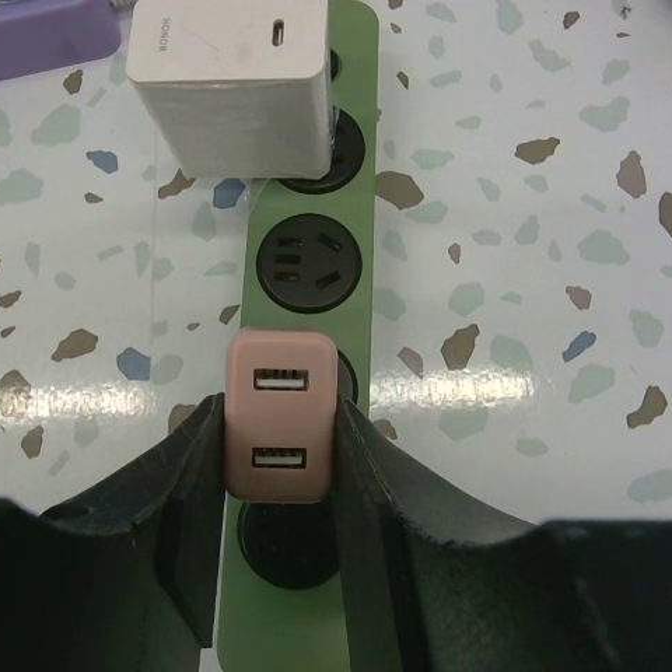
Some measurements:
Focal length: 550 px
The pink USB charger plug won't move. To reach it, does the white charger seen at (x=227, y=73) go up or down in the image?
[A] up [B] down
Answer:
[B]
Work out the camera-relative left/right, up/down and forward/back move that takes the pink USB charger plug seen at (x=280, y=371) to the spot where the green power strip seen at (x=275, y=629) is.
[A] 0.1 inches left, 3.2 inches up and 1.7 inches forward [B] 0.1 inches left, 3.2 inches down and 1.7 inches forward
Answer:
[B]
Would the pink USB charger plug be too wide for fingers opened to 0.5 inches?
[A] Yes [B] No
Answer:
[A]
